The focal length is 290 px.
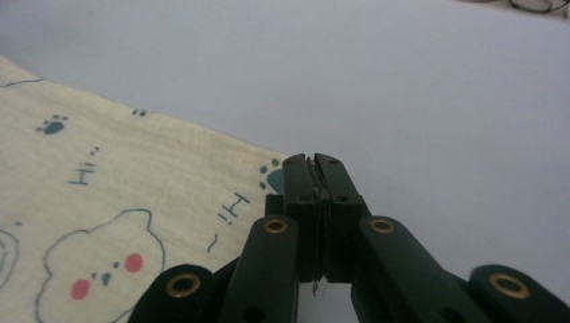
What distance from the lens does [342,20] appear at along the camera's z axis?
8.69 inches

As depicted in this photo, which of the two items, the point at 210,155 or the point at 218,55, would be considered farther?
the point at 218,55

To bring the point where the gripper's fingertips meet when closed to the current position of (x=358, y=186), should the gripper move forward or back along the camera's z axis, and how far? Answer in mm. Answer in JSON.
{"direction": "forward", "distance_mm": 32}

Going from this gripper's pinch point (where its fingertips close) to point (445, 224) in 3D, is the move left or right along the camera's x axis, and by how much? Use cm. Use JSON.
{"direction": "right", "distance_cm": 6.4}

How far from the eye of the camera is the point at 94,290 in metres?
0.124

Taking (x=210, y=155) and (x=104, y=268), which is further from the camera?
(x=210, y=155)

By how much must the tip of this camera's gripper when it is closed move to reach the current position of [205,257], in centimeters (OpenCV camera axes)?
(-4.4, 3.6, 1.6)

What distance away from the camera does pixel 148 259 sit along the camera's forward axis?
13.0cm

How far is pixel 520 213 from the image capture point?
0.133 m

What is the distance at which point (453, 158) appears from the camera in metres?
0.150

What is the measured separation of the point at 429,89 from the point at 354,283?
144 millimetres

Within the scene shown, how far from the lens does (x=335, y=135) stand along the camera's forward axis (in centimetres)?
16.2

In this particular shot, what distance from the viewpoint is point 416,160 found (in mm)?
151

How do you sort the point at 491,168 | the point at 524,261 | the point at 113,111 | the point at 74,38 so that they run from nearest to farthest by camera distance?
the point at 524,261 < the point at 491,168 < the point at 113,111 < the point at 74,38

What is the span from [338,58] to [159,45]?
0.433ft

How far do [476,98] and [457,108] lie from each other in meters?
0.015

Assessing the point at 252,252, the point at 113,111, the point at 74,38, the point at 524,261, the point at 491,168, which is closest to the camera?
the point at 252,252

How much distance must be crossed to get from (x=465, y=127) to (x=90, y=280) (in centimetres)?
20.1

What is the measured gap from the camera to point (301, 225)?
0.080 metres

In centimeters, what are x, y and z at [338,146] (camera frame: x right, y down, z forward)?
(2.9, -0.8, 15.8)

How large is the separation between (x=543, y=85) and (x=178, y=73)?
0.755ft

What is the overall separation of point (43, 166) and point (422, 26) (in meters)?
0.260

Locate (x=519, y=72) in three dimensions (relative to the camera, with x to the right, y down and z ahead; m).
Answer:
(0.147, -0.056, 0.182)

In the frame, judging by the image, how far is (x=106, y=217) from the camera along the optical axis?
14.2cm

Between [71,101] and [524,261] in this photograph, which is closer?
[524,261]

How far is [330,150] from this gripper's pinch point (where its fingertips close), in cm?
4.9

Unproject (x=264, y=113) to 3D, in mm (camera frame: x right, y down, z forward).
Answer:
(-12, -28, 174)
